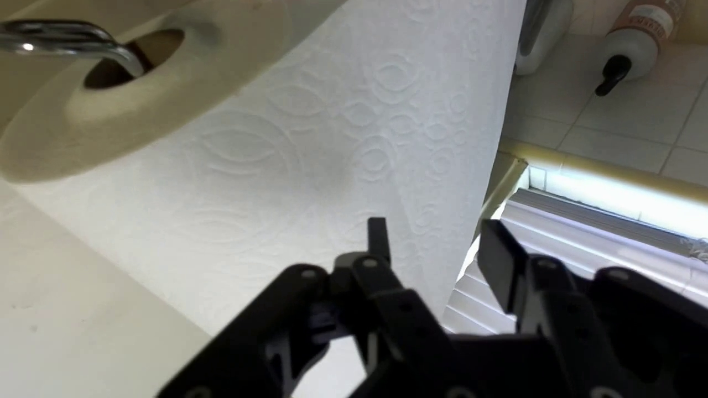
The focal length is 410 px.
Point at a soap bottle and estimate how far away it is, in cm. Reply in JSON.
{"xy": [647, 20], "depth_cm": 50.0}
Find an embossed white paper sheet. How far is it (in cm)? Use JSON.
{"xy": [352, 139], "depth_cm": 17.8}
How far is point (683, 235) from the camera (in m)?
0.396
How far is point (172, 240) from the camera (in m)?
0.158
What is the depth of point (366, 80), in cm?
17.0
